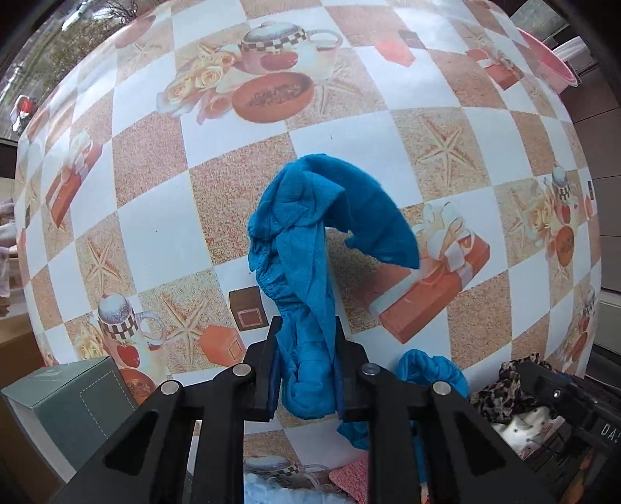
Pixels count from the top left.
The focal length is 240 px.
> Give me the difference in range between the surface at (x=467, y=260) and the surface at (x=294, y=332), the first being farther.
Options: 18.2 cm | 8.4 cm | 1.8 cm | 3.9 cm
3.9 cm
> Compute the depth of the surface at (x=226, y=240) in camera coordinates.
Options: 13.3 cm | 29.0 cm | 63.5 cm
13.3 cm
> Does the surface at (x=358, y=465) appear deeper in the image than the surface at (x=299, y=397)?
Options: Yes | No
Yes
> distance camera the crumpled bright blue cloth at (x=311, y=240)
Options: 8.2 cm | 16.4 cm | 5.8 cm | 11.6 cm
8.2 cm
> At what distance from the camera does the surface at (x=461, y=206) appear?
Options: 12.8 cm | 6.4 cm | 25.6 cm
12.8 cm
